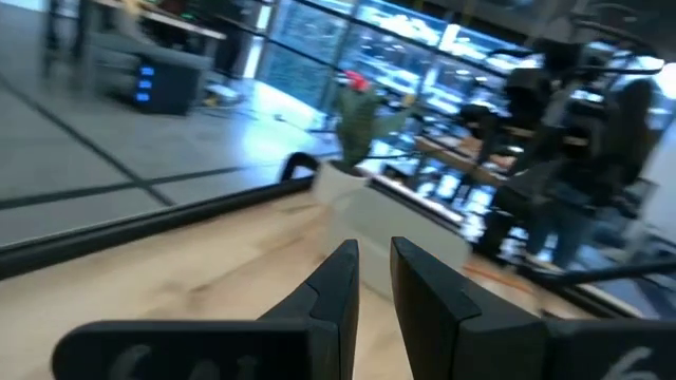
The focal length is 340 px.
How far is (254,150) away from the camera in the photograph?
3.255 meters

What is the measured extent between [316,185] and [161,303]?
388 mm

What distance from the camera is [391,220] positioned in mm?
571

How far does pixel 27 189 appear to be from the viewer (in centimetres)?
160.8

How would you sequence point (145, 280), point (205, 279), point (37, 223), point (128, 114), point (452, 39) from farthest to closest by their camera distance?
1. point (452, 39)
2. point (128, 114)
3. point (37, 223)
4. point (205, 279)
5. point (145, 280)

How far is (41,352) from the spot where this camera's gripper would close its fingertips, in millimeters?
274

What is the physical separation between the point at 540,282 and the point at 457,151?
154.9 centimetres

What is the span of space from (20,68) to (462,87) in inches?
170.60

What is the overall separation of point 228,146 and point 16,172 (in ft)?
5.170

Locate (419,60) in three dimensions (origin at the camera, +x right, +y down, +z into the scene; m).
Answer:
(0.954, -1.618, 4.152)

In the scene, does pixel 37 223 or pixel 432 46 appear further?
pixel 432 46

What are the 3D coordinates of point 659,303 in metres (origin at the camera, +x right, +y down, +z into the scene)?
(2.985, 1.032, 3.183)

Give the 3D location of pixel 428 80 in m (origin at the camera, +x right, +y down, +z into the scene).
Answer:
(1.063, -1.382, 4.181)

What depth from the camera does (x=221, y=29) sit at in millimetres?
4000

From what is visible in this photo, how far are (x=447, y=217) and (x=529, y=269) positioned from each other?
8.05 inches

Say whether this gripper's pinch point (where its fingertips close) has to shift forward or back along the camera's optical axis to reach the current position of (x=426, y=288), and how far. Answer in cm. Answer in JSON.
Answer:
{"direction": "back", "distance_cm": 3.7}

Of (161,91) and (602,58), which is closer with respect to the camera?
(602,58)

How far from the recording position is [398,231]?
0.569 meters

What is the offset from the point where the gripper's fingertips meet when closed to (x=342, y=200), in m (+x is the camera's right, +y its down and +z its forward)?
(-0.008, -0.009, 0.422)

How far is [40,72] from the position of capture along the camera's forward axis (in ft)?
9.624

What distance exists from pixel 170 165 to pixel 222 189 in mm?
415

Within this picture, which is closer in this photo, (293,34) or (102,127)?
(102,127)

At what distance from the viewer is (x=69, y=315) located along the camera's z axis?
0.888ft

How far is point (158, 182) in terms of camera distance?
6.910ft

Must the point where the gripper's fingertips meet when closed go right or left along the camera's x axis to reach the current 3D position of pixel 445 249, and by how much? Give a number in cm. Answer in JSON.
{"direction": "right", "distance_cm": 15.4}

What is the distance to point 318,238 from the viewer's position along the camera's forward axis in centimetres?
53.4

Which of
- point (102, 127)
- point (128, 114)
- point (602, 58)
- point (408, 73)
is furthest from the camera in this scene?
point (408, 73)
